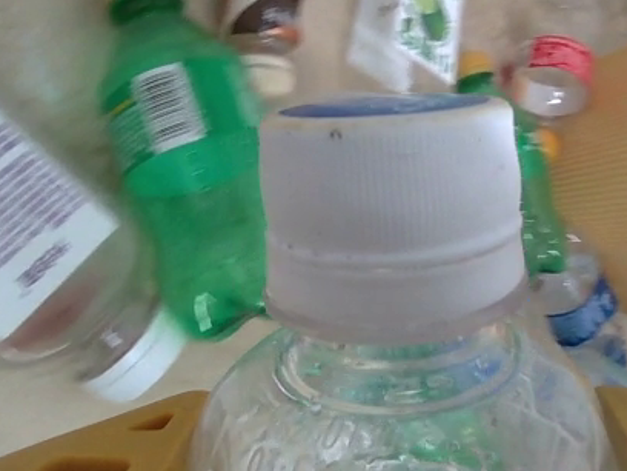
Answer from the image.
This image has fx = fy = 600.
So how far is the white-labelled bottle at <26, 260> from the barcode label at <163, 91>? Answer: 7.3 cm
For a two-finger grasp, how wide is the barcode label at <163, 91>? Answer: 1.9 cm
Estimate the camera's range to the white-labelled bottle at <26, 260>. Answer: 19.1 cm
